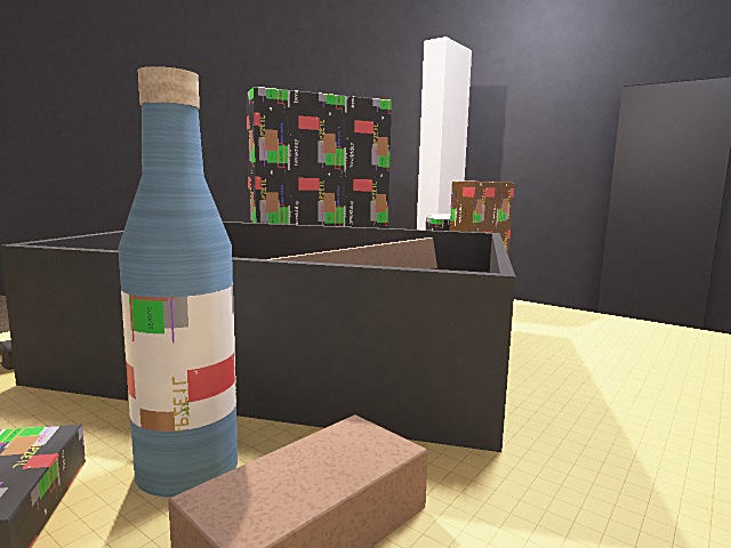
the bottle at (177, 300) observed depth: 0.255 metres
the box at (318, 159) camera depth: 0.712 metres
pixel (434, 308)/pixel (538, 45) farther from lens: pixel (538, 45)
